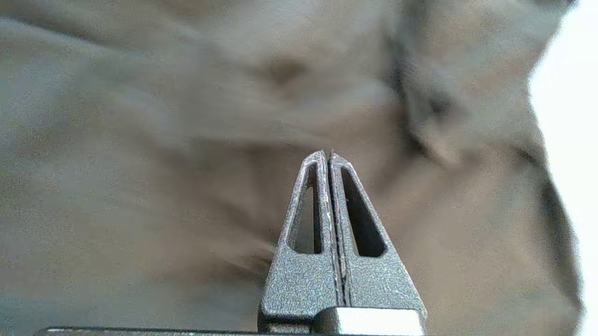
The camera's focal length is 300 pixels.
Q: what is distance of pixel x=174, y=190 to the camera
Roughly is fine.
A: Approximately 0.14 m.
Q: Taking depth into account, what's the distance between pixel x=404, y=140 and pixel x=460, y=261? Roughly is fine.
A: Approximately 0.11 m.
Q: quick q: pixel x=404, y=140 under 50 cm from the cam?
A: Yes.
